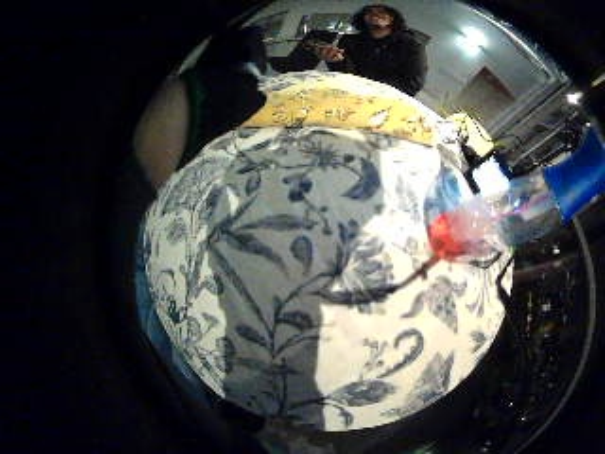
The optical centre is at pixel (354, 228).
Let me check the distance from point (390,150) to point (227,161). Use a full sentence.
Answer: In the real scene, point (390,150) and point (227,161) are separated by 9.6 inches, point to point.
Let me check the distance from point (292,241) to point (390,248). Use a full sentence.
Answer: In the real scene, point (292,241) and point (390,248) are separated by 3.8 inches, point to point.
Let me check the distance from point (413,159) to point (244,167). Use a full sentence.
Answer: In the real scene, point (413,159) and point (244,167) are separated by 9.9 inches, point to point.
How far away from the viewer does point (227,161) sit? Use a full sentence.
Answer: The camera is separated from point (227,161) by 5.8 inches.
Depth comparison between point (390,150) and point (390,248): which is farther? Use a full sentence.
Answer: Checking point (390,150) against point (390,248), the farther from the camera turns out to be point (390,150).
